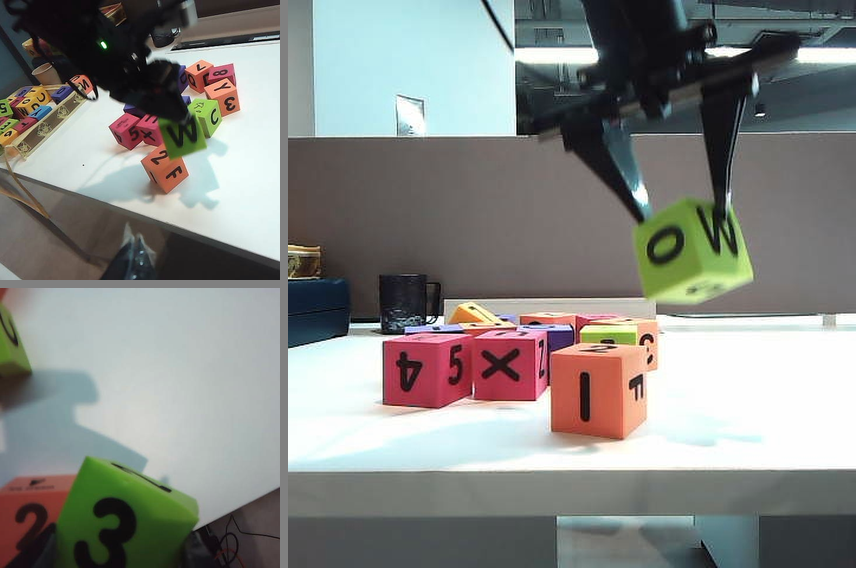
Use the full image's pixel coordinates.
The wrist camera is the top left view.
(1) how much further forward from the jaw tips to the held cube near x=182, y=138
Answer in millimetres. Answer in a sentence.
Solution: Along the gripper's pointing direction, the held cube near x=182, y=138 lies ahead of the fingertips by 227 millimetres.
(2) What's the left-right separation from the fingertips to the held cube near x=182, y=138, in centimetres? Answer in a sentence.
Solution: The lateral shift required before the jaws line up with the held cube near x=182, y=138 is 3.4 centimetres right.
